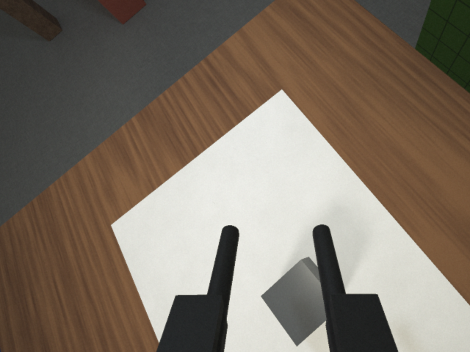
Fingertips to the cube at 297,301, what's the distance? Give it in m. 0.073 m
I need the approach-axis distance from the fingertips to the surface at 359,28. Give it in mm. 216 mm
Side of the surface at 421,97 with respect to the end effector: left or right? Right
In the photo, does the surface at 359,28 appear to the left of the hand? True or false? False
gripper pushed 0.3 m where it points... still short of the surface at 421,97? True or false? False
